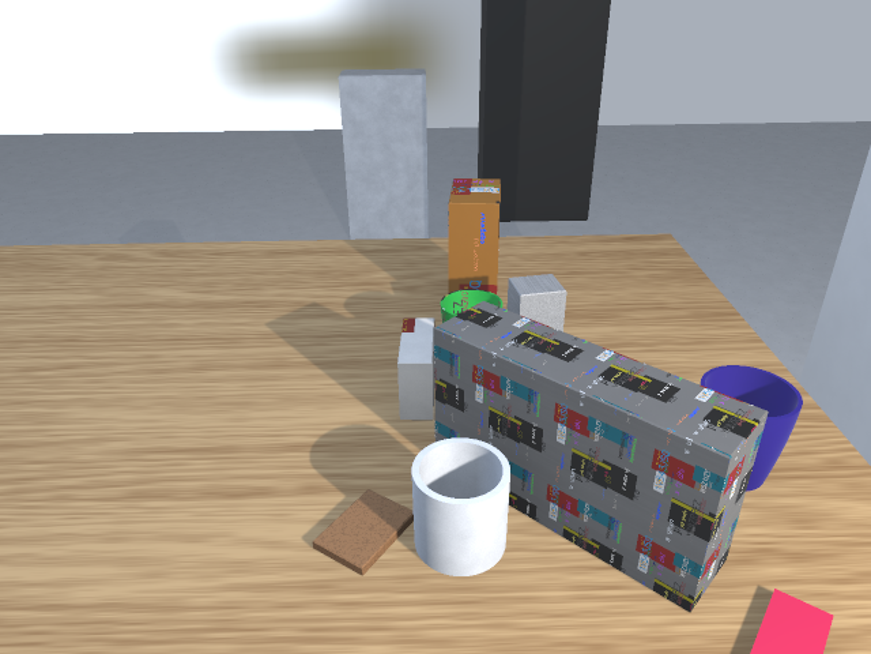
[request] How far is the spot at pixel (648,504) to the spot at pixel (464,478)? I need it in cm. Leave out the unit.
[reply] 11.3
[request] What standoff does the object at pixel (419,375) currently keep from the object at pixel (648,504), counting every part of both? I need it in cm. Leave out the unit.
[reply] 3.3
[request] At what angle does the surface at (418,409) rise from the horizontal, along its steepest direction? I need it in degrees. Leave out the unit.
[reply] 90
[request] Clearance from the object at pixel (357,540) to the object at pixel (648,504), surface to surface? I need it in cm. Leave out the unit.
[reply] 4.8
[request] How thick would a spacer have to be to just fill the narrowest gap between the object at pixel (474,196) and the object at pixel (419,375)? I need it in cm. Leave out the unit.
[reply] 9.3
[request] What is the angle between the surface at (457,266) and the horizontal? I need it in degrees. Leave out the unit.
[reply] 90
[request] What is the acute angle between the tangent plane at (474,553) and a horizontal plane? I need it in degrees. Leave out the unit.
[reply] 89
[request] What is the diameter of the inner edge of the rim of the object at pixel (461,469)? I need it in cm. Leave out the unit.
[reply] 4.8
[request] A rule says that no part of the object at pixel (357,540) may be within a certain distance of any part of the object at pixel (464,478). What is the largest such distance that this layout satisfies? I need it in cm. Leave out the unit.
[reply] 0.4
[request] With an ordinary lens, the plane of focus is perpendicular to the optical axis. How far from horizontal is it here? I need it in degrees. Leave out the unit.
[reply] 60
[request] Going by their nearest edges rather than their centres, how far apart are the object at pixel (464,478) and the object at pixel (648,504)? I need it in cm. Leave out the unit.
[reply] 1.5
